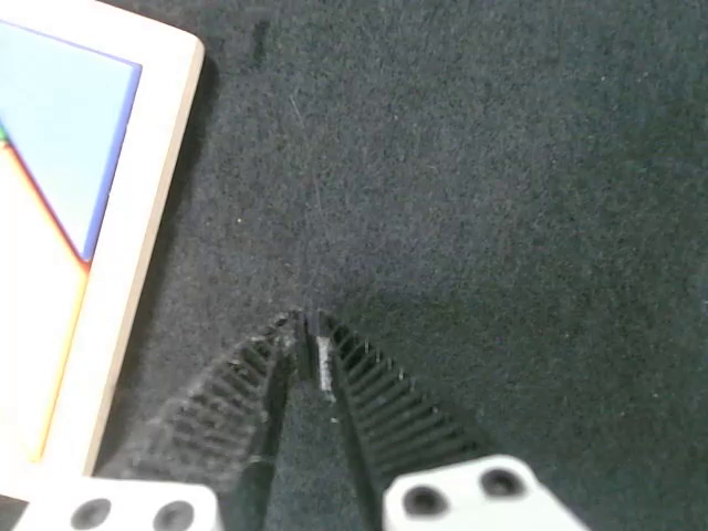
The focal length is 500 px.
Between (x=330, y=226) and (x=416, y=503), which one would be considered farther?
(x=330, y=226)

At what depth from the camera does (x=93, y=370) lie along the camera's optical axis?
0.133 meters

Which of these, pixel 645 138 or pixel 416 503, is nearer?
pixel 416 503

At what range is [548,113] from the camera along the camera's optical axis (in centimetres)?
13.6

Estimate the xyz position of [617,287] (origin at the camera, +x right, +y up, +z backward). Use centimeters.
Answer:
(7.6, -0.8, -14.2)

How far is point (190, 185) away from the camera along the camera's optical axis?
5.19 inches

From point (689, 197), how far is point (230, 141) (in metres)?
0.127

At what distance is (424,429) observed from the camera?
92 mm

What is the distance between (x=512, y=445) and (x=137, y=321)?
0.110 metres

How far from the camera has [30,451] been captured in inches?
5.30

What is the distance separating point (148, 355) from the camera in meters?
0.136

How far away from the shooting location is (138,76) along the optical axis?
0.125 m

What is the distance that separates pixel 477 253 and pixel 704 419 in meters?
0.085

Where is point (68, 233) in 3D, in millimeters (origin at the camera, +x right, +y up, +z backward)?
(-71, 6, -129)

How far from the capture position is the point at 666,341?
144 millimetres

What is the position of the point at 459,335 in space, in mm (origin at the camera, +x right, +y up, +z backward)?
(31, -22, -141)

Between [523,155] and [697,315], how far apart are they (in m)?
0.069

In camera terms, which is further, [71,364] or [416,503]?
[71,364]

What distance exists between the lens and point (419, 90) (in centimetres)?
13.3

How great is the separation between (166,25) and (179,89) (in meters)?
0.015

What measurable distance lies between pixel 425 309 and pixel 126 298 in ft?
0.262
